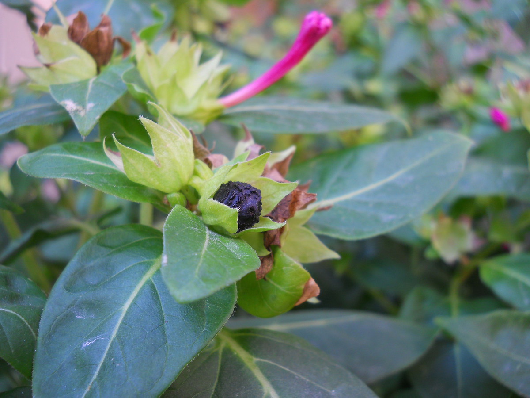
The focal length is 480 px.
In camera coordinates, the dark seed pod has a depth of 7cm.
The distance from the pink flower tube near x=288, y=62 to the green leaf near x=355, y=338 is 6cm.
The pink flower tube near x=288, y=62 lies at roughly 9cm from the camera.
